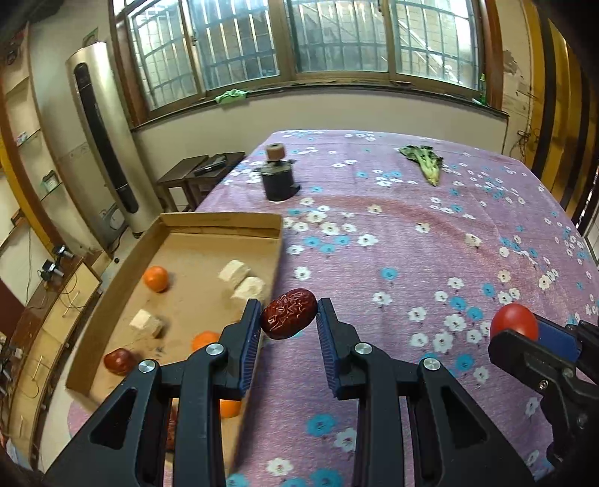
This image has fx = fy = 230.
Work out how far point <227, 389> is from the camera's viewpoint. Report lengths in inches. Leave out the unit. 2.5
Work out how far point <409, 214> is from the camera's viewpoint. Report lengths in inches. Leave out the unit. 12.3
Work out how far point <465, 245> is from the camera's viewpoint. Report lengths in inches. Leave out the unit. 10.0
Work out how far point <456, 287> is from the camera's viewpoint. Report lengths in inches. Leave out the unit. 8.6
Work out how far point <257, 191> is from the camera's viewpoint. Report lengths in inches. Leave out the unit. 16.5
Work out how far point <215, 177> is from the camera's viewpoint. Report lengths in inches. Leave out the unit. 48.1
